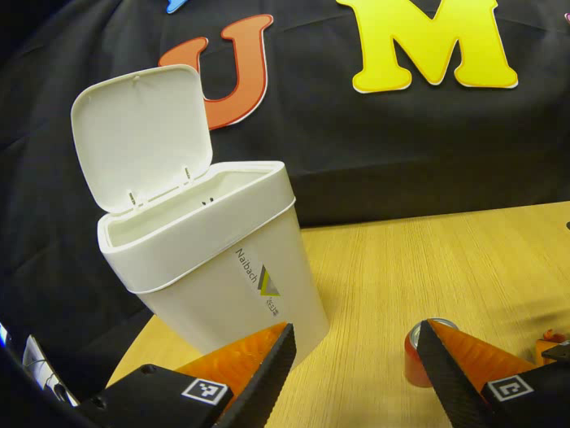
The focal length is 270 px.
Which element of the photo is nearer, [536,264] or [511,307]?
[511,307]

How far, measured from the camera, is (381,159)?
49.7 cm

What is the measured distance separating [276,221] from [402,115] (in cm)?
36.5

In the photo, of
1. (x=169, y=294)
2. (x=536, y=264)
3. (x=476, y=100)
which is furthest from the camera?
(x=476, y=100)

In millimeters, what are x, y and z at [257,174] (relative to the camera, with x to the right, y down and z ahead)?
(-35, -54, 316)

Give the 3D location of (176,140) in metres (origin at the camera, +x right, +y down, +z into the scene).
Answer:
(-0.166, -0.119, 0.348)

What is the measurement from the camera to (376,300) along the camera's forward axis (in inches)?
16.24

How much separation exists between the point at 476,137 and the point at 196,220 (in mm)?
531

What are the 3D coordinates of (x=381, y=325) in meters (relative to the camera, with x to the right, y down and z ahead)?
(0.144, 0.203, 0.358)

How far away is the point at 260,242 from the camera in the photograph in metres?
0.25

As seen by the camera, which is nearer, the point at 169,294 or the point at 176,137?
the point at 169,294

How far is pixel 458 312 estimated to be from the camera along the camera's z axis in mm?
318

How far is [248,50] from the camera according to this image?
457 millimetres

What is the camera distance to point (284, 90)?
0.48m

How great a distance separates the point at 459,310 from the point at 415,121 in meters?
0.41

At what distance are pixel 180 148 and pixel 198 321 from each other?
0.880 feet

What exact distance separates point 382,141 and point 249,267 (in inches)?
15.39

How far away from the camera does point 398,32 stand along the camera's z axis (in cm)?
34.7

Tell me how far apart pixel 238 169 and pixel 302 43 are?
33.6 cm

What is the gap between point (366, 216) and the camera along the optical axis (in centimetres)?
62.9

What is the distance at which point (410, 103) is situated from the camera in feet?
1.37

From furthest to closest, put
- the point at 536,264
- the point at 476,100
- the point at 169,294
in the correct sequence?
the point at 476,100 → the point at 536,264 → the point at 169,294

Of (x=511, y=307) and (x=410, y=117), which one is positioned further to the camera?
(x=410, y=117)
